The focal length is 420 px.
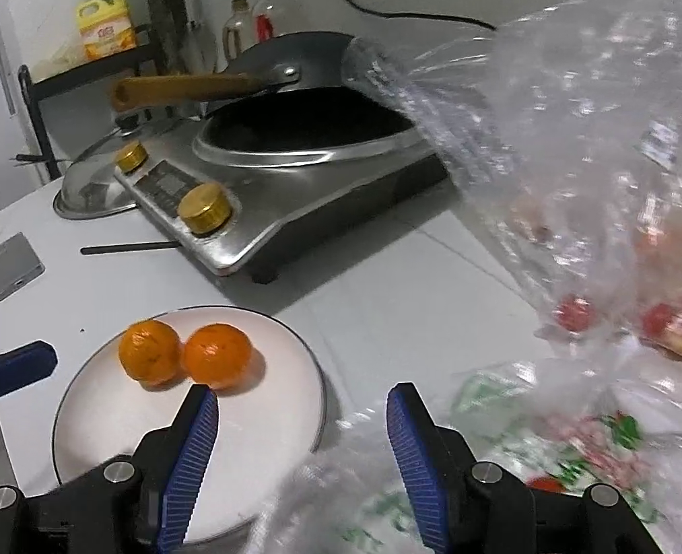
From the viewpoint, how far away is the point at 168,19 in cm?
87.1

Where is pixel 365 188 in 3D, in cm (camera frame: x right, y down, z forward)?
(2.1, -7.4, 34.4)

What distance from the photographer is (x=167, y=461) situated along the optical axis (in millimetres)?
79

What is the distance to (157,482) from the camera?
2.81 inches

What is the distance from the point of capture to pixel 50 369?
155mm

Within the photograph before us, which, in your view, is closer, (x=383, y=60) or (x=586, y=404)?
(x=586, y=404)

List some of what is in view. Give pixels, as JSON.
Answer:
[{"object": "crinkled clear plastic bag", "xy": [656, 472]}]

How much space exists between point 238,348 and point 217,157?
8.66 inches

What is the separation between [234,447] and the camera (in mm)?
227

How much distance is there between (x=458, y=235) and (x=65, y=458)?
1.259ft

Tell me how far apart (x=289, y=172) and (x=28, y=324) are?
31.0 centimetres

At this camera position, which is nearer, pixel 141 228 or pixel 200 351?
pixel 200 351

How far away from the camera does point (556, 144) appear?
251 millimetres

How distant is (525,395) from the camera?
0.214m

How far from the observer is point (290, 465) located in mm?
206

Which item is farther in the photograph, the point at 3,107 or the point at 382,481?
the point at 3,107

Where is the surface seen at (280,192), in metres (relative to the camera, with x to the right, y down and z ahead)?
(-0.047, -0.067, 0.321)

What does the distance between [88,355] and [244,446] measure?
17.7 centimetres
